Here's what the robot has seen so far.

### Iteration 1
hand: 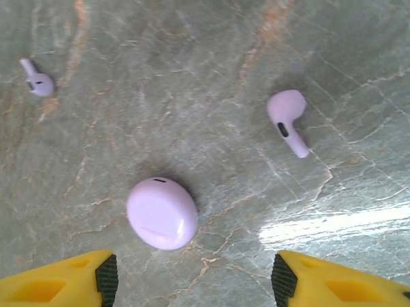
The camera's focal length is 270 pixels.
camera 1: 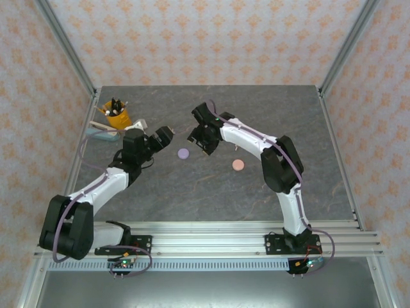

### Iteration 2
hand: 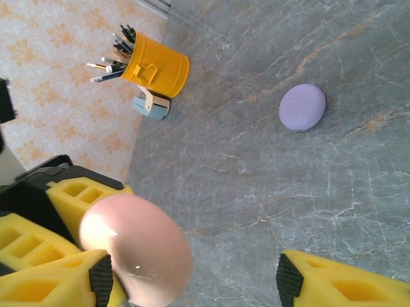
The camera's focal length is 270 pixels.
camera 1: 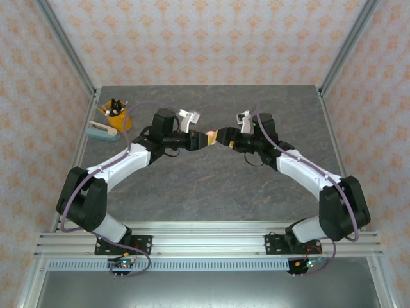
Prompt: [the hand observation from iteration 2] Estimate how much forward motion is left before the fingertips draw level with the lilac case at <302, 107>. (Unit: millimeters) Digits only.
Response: 197

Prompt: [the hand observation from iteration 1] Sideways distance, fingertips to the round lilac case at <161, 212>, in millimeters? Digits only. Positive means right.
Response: -19

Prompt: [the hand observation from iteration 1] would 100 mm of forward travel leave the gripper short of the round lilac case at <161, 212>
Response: No.

